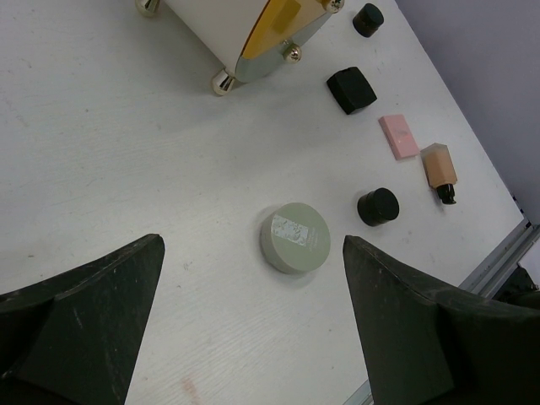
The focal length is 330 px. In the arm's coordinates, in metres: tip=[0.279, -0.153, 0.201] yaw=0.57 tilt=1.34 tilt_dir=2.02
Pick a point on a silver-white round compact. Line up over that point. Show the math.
Silver-white round compact: at (293, 237)
Where the gripper would land: (164, 298)
Error right in the picture ≈ 0.117 m
Error up in the picture ≈ 0.068 m
Picture right, in the arm's axes = (cos(yaw), sin(yaw)) = (cos(0.57), sin(0.57)) = (0.842, 0.540)
Picture up, in the arm's axes = (-sin(yaw), cos(yaw)) = (-0.540, 0.842)
Move = error right × picture right + error up × picture up = 0.117 × (0.842, 0.540) + 0.068 × (-0.540, 0.842) = (0.062, 0.120) m
New position = tip + move = (0.279, -0.153) + (0.062, 0.120) = (0.341, -0.033) m
Distance to move = √(0.062² + 0.120²) = 0.135 m
Lined up already (within 0.02 m)? 0.135 ≥ 0.02, so no
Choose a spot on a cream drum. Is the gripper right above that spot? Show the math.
Cream drum: at (245, 34)
Where the gripper would land: (164, 298)
Error right in the picture ≈ 0.013 m
Error up in the picture ≈ 0.206 m
Picture right, in the arm's axes = (cos(yaw), sin(yaw)) = (cos(0.57), sin(0.57)) = (0.842, 0.540)
Picture up, in the arm's axes = (-sin(yaw), cos(yaw)) = (-0.540, 0.842)
Move = error right × picture right + error up × picture up = 0.013 × (0.842, 0.540) + 0.206 × (-0.540, 0.842) = (-0.100, 0.180) m
New position = tip + move = (0.279, -0.153) + (-0.100, 0.180) = (0.179, 0.027) m
Distance to move = √((-0.100)² + 0.180²) = 0.206 m
Lined up (within 0.02 m)? 0.206 ≥ 0.02, so no
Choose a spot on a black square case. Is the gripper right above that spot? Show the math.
Black square case: at (351, 89)
Where the gripper would land: (164, 298)
Error right in the picture ≈ 0.223 m
Error up in the picture ≈ 0.315 m
Picture right, in the arm's axes = (cos(yaw), sin(yaw)) = (cos(0.57), sin(0.57)) = (0.842, 0.540)
Picture up, in the arm's axes = (-sin(yaw), cos(yaw)) = (-0.540, 0.842)
Move = error right × picture right + error up × picture up = 0.223 × (0.842, 0.540) + 0.315 × (-0.540, 0.842) = (0.018, 0.386) m
New position = tip + move = (0.279, -0.153) + (0.018, 0.386) = (0.297, 0.233) m
Distance to move = √(0.018² + 0.386²) = 0.386 m
Lined up (within 0.02 m)? 0.386 ≥ 0.02, so no
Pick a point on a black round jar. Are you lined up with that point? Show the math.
Black round jar: at (376, 207)
Where the gripper would land: (164, 298)
Error right in the picture ≈ 0.241 m
Error up in the picture ≈ 0.127 m
Picture right, in the arm's axes = (cos(yaw), sin(yaw)) = (cos(0.57), sin(0.57)) = (0.842, 0.540)
Picture up, in the arm's axes = (-sin(yaw), cos(yaw)) = (-0.540, 0.842)
Move = error right × picture right + error up × picture up = 0.241 × (0.842, 0.540) + 0.127 × (-0.540, 0.842) = (0.134, 0.237) m
New position = tip + move = (0.279, -0.153) + (0.134, 0.237) = (0.413, 0.084) m
Distance to move = √(0.134² + 0.237²) = 0.272 m
Lined up (within 0.02 m)? 0.272 ≥ 0.02, so no
